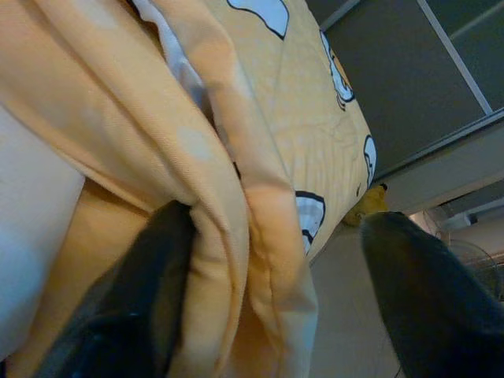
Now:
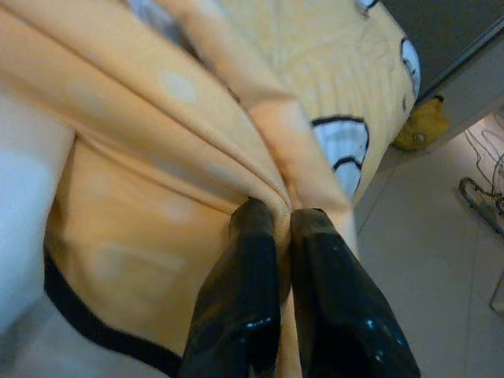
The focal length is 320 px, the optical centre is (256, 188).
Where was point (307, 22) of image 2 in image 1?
[297, 102]
